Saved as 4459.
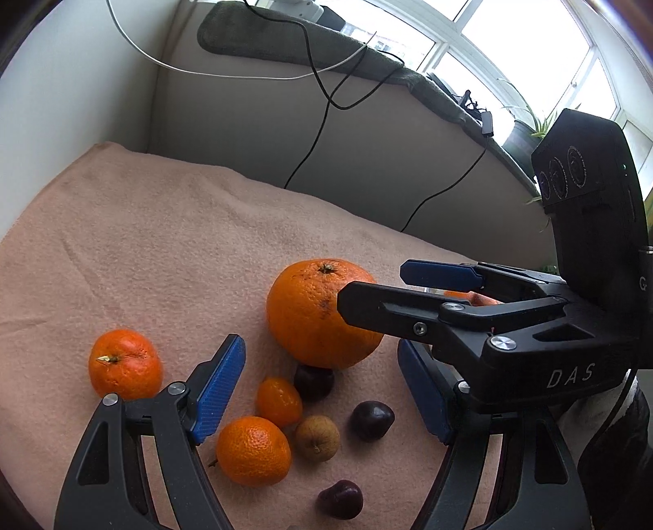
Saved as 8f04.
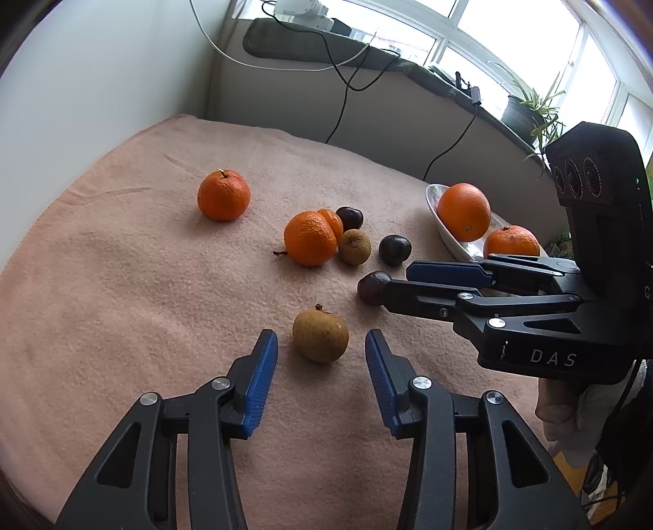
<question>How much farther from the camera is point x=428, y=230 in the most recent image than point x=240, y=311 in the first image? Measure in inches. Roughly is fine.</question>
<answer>4</answer>
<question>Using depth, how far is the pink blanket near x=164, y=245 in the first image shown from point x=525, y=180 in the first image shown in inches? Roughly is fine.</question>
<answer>25</answer>
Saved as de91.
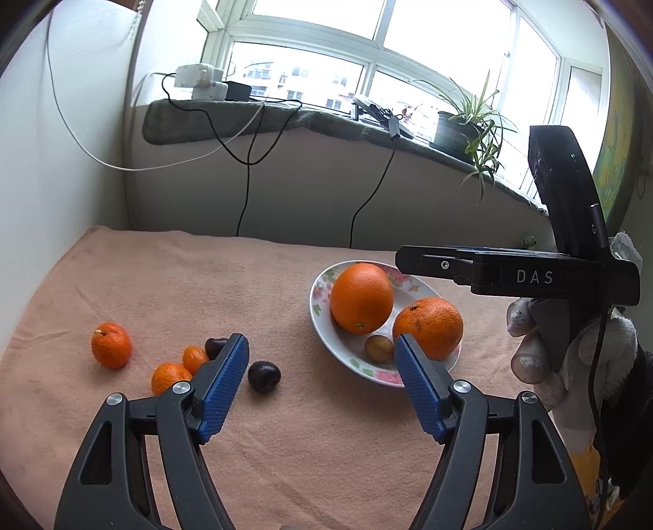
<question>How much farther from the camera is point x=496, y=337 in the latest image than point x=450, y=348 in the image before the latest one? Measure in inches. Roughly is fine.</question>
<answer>6</answer>
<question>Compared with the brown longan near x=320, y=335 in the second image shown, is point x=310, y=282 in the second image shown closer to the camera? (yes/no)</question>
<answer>no</answer>
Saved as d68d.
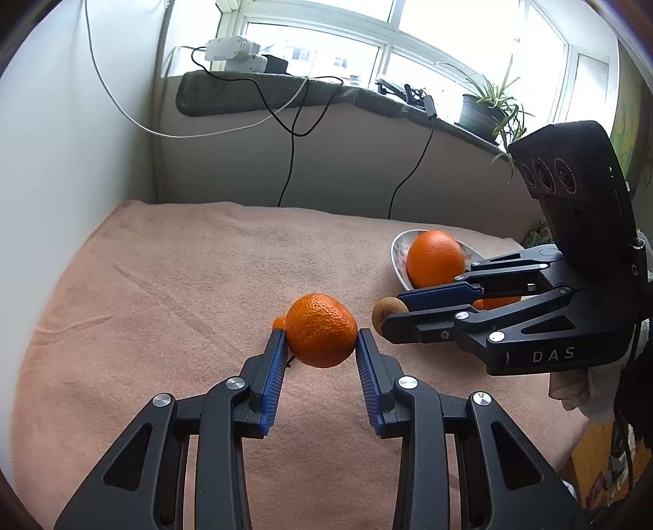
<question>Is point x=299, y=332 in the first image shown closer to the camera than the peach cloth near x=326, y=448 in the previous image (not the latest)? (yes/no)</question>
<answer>yes</answer>
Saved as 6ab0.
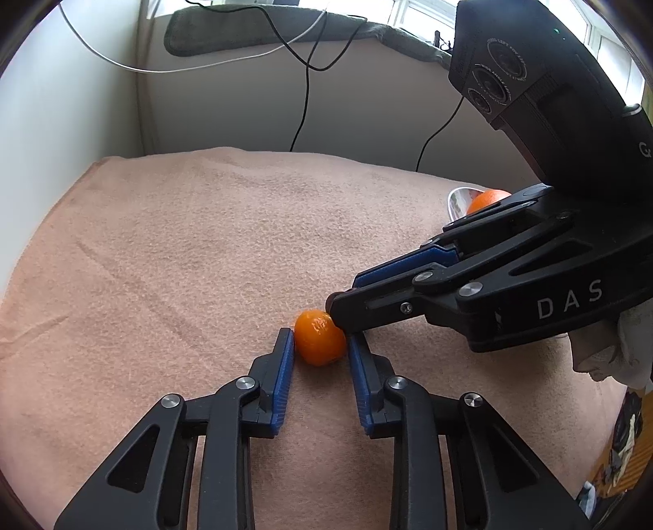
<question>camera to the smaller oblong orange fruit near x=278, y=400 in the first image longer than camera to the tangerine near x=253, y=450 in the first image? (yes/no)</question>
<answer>yes</answer>
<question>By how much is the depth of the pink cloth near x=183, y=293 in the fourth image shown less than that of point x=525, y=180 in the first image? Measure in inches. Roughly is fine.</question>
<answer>8</answer>
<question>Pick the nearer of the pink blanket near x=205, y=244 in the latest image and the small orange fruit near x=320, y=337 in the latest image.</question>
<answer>small orange fruit</answer>
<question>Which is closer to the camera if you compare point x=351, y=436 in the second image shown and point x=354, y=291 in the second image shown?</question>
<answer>point x=351, y=436 in the second image shown</answer>
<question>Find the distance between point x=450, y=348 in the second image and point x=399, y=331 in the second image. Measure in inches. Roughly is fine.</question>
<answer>2</answer>
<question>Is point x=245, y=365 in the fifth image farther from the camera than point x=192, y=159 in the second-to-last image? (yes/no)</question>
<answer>no</answer>
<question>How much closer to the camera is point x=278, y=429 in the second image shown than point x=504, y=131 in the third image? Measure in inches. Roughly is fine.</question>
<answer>42</answer>
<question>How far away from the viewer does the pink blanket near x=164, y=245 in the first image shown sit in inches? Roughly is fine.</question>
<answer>6</answer>
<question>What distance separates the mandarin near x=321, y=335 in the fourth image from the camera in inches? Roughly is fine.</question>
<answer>4</answer>
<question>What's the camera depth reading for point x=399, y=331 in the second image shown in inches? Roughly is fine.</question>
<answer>6</answer>
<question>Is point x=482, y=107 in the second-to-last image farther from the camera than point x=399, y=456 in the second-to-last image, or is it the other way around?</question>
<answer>point x=482, y=107 in the second-to-last image</answer>
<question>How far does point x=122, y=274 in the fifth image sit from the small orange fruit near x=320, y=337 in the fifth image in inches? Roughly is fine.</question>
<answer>5</answer>
